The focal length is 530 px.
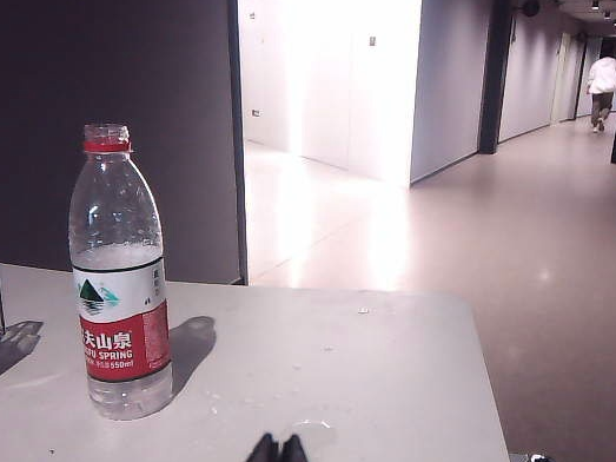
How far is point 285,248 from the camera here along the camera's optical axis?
3.661 metres

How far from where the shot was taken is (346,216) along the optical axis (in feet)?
14.688

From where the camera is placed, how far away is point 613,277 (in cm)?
307.6

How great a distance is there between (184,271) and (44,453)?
2.006m

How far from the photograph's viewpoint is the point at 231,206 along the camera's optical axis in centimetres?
264.3

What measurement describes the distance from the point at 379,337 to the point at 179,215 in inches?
72.12

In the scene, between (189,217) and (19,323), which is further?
(189,217)

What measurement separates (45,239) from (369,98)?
14.918 ft

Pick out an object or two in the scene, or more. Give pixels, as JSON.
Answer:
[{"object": "mineral water bottle", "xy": [123, 277]}]

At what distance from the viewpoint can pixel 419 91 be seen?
5475mm

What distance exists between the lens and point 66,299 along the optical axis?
67.6 cm

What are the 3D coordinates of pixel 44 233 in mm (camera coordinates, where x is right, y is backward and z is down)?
(-801, -1685, 10)

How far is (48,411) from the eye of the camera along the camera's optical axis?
445 mm

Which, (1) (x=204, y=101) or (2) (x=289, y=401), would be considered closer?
(2) (x=289, y=401)

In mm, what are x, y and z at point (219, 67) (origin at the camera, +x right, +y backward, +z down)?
(-386, -2407, -715)

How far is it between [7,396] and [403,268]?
2.929 metres

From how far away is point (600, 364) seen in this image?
2.104 meters

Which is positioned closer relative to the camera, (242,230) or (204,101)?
(204,101)
